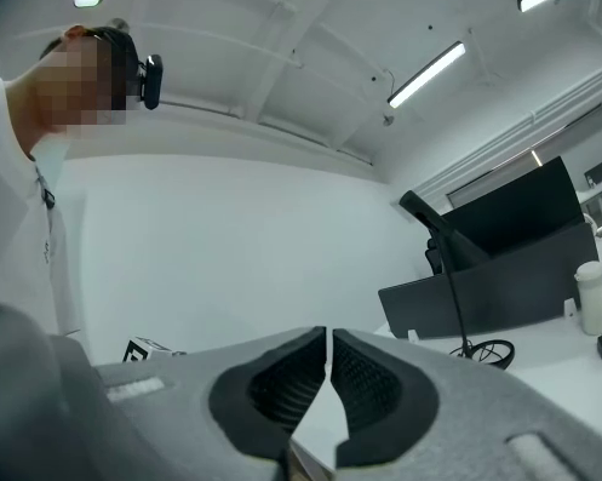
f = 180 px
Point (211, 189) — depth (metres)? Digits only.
1.5

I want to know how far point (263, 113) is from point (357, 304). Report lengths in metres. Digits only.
2.9

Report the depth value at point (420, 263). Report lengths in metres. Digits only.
2.8

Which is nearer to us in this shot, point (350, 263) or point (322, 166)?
point (350, 263)

